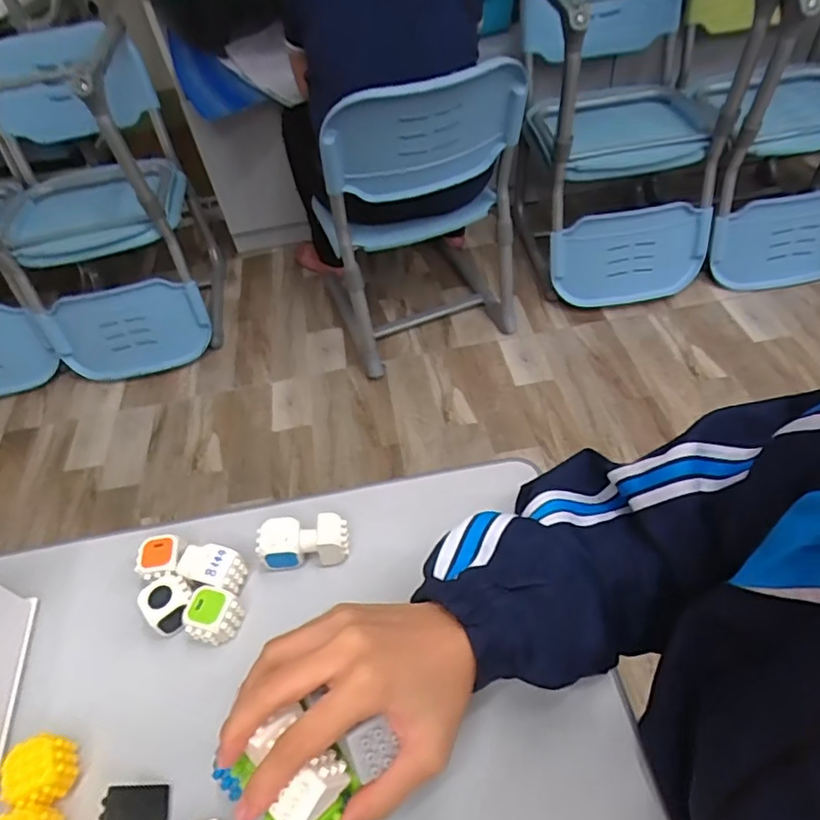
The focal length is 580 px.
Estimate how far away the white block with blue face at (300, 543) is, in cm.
46.0
